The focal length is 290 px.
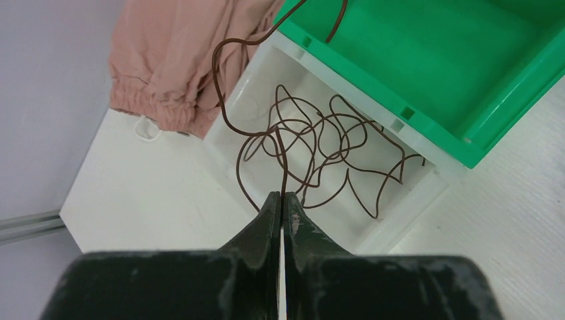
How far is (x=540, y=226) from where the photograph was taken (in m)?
0.217

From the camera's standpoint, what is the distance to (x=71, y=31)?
1.180ft

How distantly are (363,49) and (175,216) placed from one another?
30.9cm

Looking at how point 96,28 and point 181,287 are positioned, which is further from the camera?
point 96,28

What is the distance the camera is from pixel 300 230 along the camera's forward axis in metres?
0.092

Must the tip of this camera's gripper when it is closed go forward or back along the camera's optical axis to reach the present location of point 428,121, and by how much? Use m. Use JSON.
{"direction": "forward", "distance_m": 0.029}

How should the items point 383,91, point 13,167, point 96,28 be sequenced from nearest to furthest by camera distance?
point 383,91
point 96,28
point 13,167

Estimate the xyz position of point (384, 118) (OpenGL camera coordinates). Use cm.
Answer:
(6.4, 2.8, -19.0)

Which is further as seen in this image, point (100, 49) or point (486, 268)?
point (100, 49)

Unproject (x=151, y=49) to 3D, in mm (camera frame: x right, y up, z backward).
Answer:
(-157, 129, -331)

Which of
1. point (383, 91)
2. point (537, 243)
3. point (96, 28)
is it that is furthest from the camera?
point (96, 28)

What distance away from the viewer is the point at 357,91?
197mm

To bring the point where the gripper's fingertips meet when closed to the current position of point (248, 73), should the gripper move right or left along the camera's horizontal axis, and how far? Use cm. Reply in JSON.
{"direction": "left", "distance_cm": 3.0}

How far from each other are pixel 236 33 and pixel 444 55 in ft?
0.603

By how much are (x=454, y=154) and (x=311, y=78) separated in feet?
0.505

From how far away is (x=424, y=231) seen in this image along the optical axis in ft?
0.829

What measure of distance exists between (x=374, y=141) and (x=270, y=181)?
0.387ft

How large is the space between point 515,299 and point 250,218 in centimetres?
25.2

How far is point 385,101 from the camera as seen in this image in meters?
0.189

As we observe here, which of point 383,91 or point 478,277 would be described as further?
point 383,91

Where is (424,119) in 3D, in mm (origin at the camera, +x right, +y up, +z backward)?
(86, 26, -178)

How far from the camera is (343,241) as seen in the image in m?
0.279

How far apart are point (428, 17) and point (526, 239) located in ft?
0.642

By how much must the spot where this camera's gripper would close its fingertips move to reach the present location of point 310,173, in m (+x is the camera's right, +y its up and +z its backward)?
(0.026, 0.006, -0.147)

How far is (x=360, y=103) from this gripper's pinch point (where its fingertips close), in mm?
91

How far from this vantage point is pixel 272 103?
0.287 meters

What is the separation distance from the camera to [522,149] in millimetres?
219
